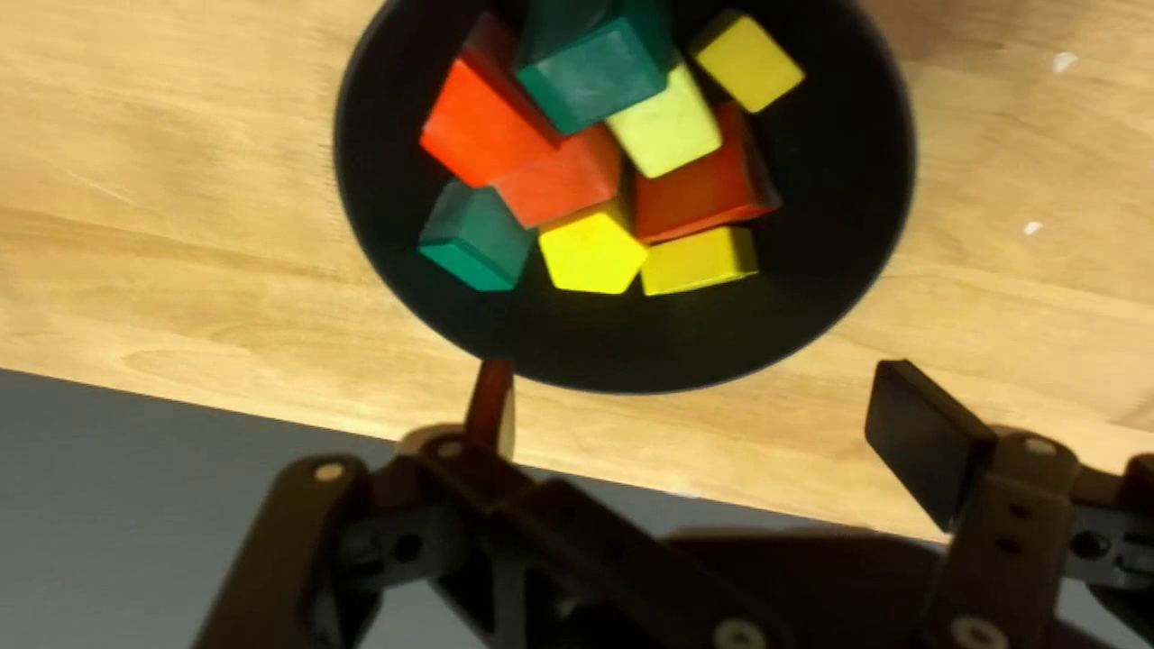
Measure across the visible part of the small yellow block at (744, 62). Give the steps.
True span: about 2.1 cm
Endpoints: (721, 87), (771, 36)
Span in pixels = sqrt((771 - 721)^2 + (87 - 36)^2) = 71 px
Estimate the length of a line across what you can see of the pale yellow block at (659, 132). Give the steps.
True span: about 2.9 cm
Endpoints: (628, 154), (704, 102)
Span in pixels = sqrt((704 - 628)^2 + (154 - 102)^2) = 92 px
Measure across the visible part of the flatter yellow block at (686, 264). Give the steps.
True span: about 4.3 cm
Endpoints: (641, 276), (753, 247)
Span in pixels = sqrt((753 - 641)^2 + (276 - 247)^2) = 116 px
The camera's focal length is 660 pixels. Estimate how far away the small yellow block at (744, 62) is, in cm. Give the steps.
Distance = focal length * true span / span in pixels = 660 * 2.1 / 71 = 19.5 cm
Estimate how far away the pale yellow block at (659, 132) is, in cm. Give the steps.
Distance = focal length * true span / span in pixels = 660 * 2.9 / 92 = 20.8 cm
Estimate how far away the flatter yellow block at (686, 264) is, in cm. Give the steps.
Distance = focal length * true span / span in pixels = 660 * 4.3 / 116 = 24.5 cm
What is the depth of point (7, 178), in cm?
30.5
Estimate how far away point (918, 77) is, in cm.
22.6
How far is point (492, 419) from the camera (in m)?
0.126
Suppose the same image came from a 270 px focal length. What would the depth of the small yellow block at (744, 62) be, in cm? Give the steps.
Distance = focal length * true span / span in pixels = 270 * 2.1 / 71 = 8.0 cm
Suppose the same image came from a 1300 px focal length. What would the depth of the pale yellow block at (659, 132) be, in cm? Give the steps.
Distance = focal length * true span / span in pixels = 1300 * 2.9 / 92 = 41.0 cm
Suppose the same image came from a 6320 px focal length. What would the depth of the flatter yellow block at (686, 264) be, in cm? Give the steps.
Distance = focal length * true span / span in pixels = 6320 * 4.3 / 116 = 234.3 cm
